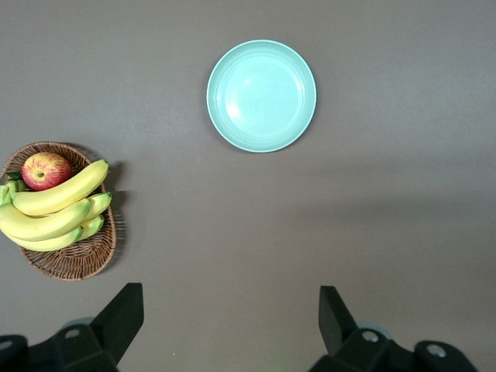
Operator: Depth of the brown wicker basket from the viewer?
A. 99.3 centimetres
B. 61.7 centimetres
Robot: B
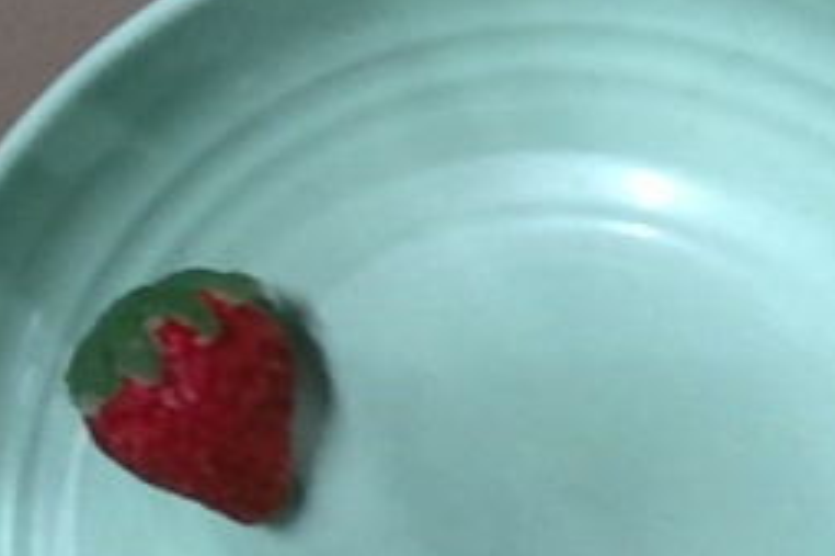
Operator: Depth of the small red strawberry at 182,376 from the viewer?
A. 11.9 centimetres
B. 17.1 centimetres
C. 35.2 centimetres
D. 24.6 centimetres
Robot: B
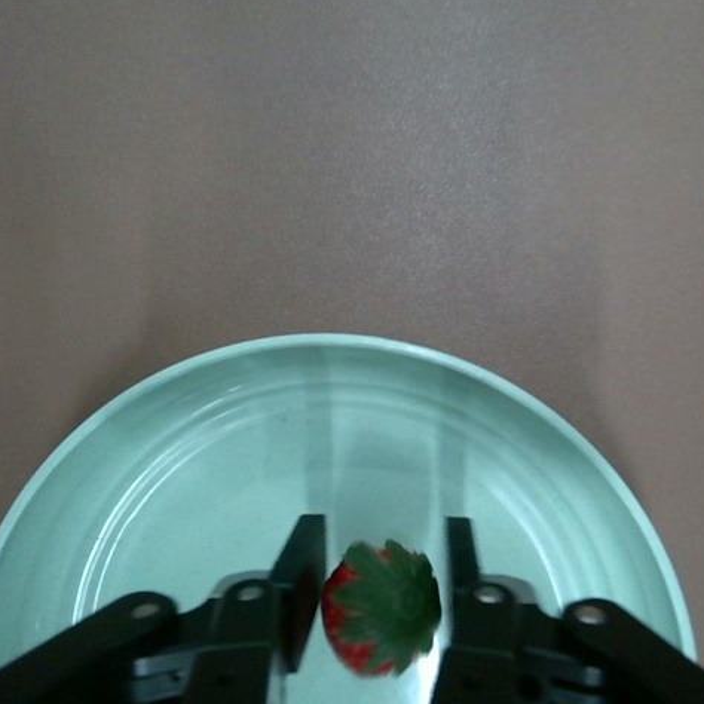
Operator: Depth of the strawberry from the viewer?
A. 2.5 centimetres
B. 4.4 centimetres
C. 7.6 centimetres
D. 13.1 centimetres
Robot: D
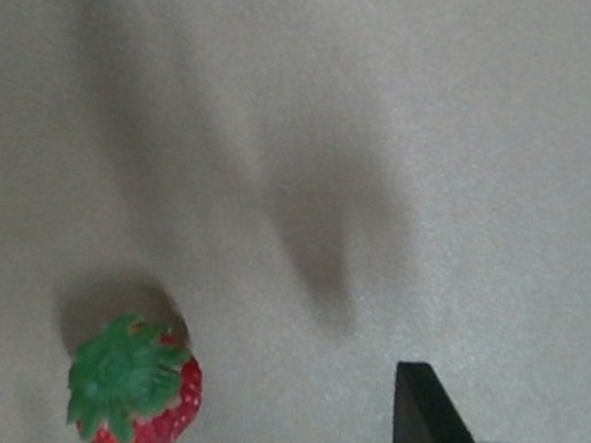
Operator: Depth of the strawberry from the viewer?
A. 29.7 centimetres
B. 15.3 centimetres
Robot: B
